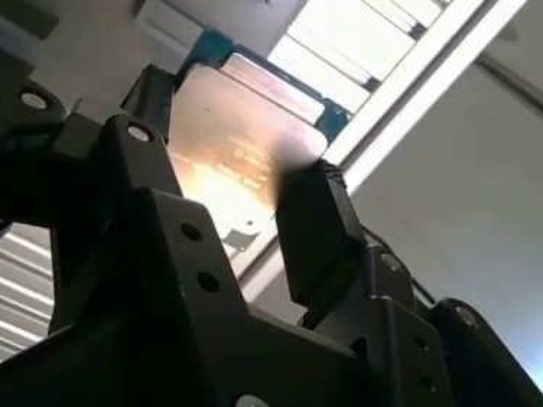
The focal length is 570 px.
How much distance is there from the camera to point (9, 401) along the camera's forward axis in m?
0.060

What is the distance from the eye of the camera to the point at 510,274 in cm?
158.7

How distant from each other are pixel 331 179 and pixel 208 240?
0.067 m

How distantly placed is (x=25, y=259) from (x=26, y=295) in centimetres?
3.4

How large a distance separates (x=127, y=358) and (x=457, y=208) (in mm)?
1455

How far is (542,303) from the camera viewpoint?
1.656 meters

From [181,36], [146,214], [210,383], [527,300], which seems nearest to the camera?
[210,383]

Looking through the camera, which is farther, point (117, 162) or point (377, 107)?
point (377, 107)

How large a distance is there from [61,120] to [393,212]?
1.377 m

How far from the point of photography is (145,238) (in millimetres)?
83

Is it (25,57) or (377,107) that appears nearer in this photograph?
(25,57)

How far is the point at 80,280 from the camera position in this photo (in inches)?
3.64

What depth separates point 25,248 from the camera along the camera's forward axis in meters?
0.385

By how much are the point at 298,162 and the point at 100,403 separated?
0.094m

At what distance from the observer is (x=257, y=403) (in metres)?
0.066

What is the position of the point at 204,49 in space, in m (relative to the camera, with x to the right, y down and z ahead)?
(-0.016, -0.036, 0.132)

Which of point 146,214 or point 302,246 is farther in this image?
point 302,246

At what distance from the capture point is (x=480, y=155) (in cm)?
137.2

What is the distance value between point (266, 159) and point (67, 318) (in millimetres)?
72

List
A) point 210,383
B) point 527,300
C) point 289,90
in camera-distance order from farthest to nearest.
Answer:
point 527,300, point 289,90, point 210,383

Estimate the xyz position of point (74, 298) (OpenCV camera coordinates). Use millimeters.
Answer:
(-32, 15, 92)

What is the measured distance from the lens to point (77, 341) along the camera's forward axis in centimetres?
7.2

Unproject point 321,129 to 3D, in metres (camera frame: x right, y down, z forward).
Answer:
(0.012, -0.019, 0.146)
